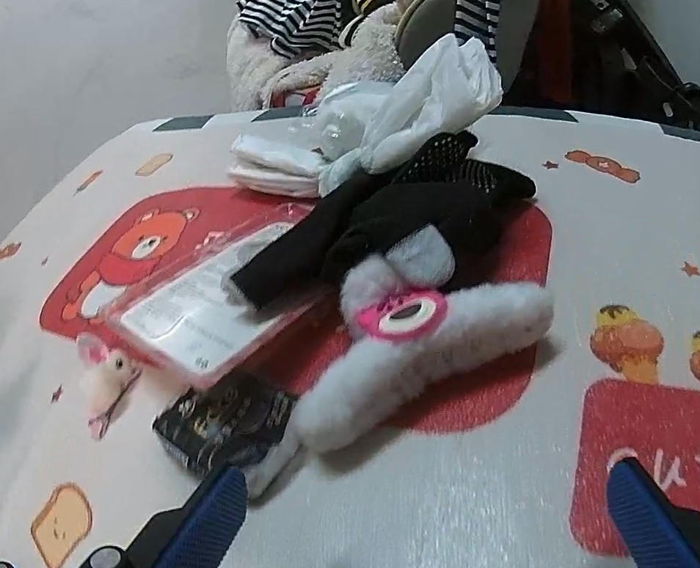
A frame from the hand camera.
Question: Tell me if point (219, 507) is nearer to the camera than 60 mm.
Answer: nope

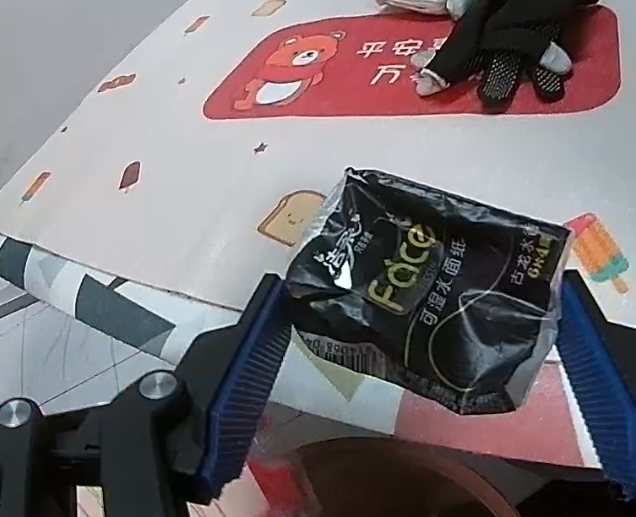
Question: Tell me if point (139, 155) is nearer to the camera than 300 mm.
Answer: nope

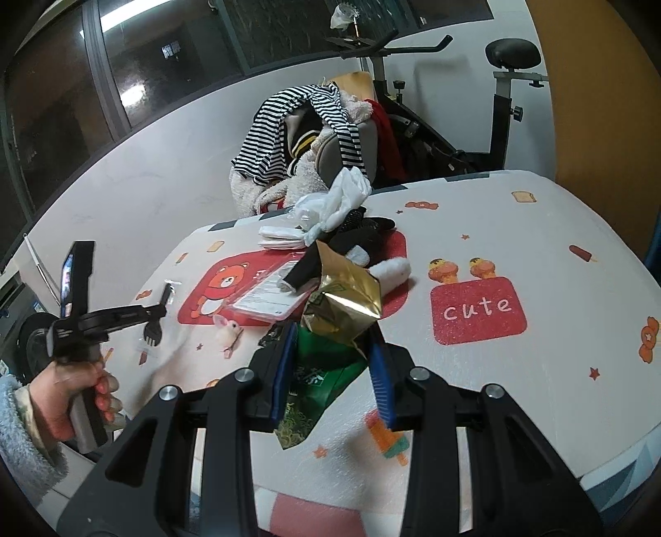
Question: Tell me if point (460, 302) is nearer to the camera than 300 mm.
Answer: yep

